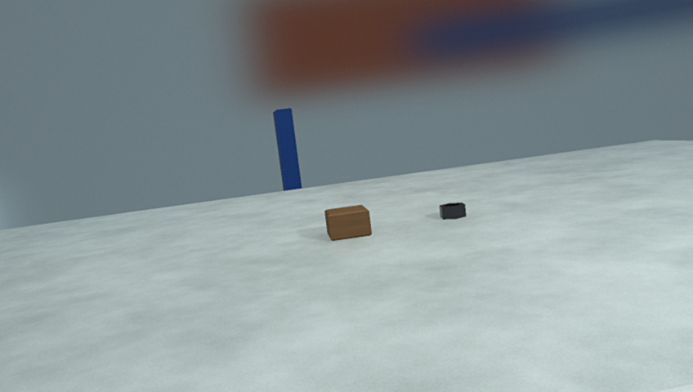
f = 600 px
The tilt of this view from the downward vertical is 83°.
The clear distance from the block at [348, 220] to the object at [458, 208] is 6.2 cm.
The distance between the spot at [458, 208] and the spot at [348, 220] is 9.4 cm.
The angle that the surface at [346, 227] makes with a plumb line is 0°.
